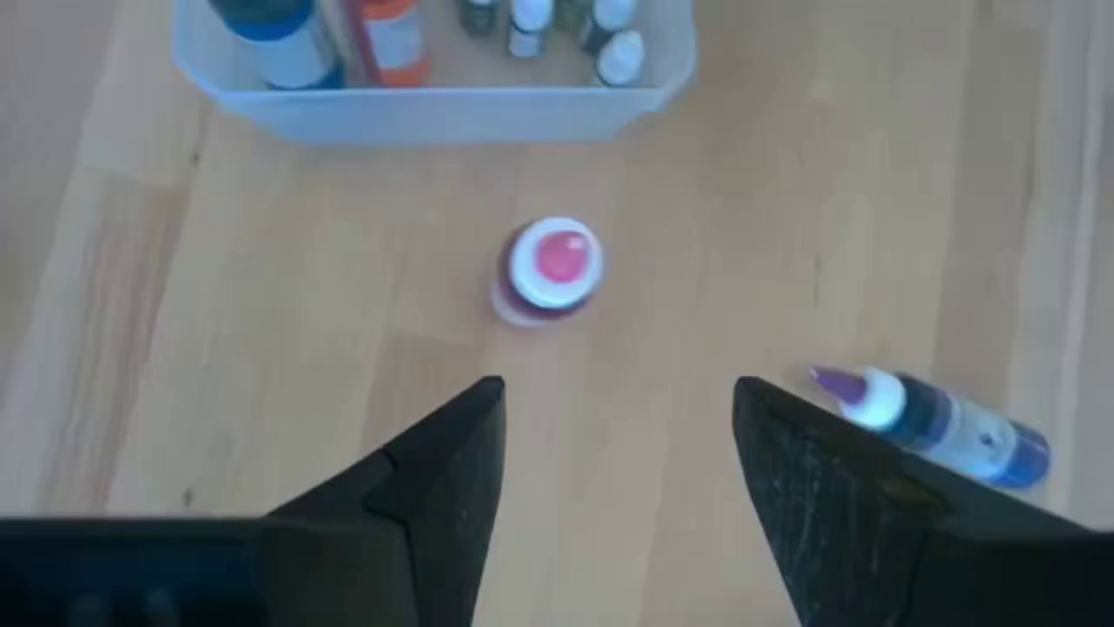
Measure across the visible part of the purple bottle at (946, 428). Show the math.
True span ≈ 12.5 cm
Endpoints: (813, 369), (1045, 472)
Apparent span = √((1045 − 813)² + (472 − 369)²) = 254 px
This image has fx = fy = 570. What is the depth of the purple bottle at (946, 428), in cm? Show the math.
Distance = focal length × true span ÷ apparent span = 570 × 12.5 ÷ 254 = 28.1 cm
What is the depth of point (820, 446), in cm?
7.4
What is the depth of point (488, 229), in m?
0.27
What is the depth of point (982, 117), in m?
0.32
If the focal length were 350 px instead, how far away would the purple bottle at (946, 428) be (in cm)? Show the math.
Distance = focal length × true span ÷ apparent span = 350 × 12.5 ÷ 254 = 17.2 cm
